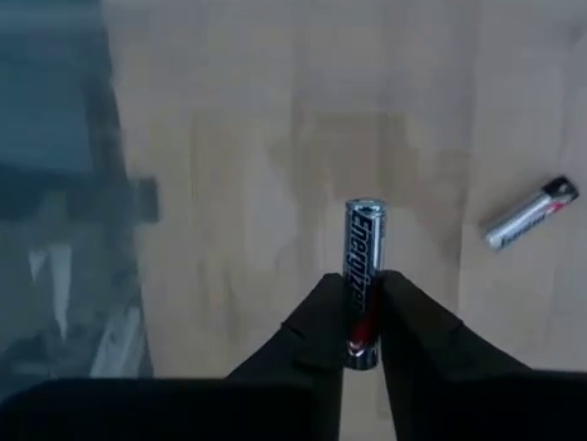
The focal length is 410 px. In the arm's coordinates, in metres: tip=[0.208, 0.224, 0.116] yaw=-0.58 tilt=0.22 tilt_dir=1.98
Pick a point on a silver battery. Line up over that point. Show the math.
Silver battery: at (362, 259)
Going straight down, the gripper lands at: (373, 199)
Offset right in the picture ≈ 0.003 m
Offset up in the picture ≈ 0.012 m (as if seen from straight overhead; perspective puts the point's pixel below the landing spot)
Picture right, in the arm's axes = (cos(yaw), sin(yaw)) = (cos(-0.58), sin(-0.58)) = (0.836, -0.548)
Picture up, in the arm's axes = (-sin(yaw), cos(yaw)) = (0.548, 0.836)
Move = offset right × picture right + offset up × picture up = 0.003 × (0.836, -0.548) + 0.012 × (0.548, 0.836) = (0.009, 0.008) m
Target = tip + move = (0.208, 0.224) + (0.009, 0.008) = (0.217, 0.232) m
Length of the move = √(0.009² + 0.008²) = 0.012 m
Lined up before the move (within 0.02 m)? 0.012 < 0.02, so yes
